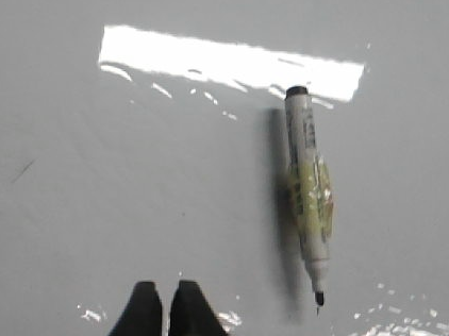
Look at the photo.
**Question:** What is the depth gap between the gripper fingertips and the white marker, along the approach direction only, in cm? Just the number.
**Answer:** 18.2

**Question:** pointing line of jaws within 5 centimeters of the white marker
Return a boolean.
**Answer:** False

